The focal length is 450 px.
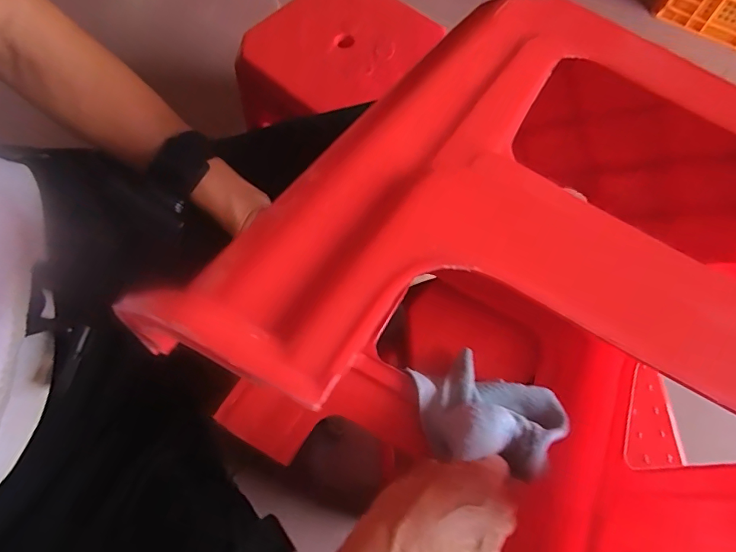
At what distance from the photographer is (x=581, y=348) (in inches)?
15.77

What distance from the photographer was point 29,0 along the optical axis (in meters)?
0.290

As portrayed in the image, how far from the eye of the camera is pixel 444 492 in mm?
291

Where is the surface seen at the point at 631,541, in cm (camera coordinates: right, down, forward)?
(18.3, 18.5, 31.1)

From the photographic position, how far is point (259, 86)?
25.13 inches

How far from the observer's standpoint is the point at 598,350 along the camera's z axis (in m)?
0.392

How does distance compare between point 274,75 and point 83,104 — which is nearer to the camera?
point 83,104

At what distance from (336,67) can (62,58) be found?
398 mm

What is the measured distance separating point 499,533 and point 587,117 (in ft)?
0.930

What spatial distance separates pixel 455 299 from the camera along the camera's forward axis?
1.469 ft

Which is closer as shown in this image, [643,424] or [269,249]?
[269,249]

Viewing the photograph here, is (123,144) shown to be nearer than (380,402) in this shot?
Yes

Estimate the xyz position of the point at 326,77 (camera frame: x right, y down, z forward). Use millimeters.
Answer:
(-58, -281, 633)

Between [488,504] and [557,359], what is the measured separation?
0.164 meters

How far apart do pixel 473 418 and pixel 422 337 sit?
115 mm

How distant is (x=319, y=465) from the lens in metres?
0.669

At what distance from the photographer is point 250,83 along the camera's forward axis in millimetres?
649

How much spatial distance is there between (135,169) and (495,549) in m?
0.380

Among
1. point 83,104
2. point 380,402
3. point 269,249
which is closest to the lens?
point 269,249

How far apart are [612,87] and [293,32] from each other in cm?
48.3

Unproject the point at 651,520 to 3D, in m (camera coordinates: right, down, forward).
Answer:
(0.192, 0.166, 0.302)

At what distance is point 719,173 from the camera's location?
0.938 ft

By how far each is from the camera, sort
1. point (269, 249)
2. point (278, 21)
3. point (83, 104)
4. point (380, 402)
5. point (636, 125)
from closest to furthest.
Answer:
point (269, 249) → point (636, 125) → point (83, 104) → point (380, 402) → point (278, 21)
